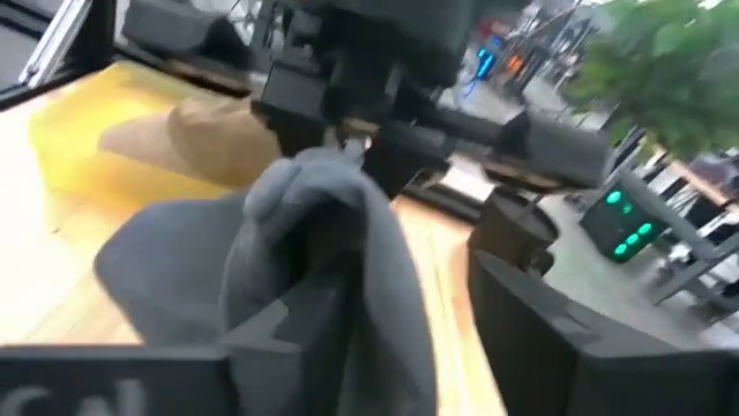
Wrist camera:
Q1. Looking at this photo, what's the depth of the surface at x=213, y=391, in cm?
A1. about 3.6cm

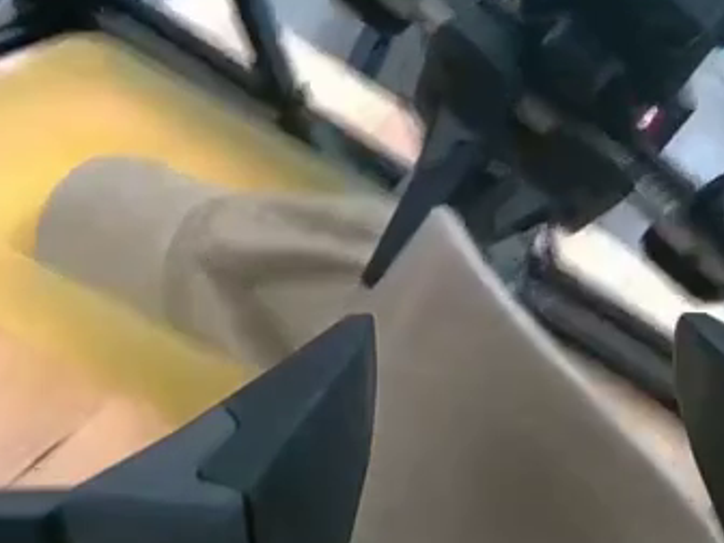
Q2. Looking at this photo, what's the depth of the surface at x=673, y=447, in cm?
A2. about 53.1cm

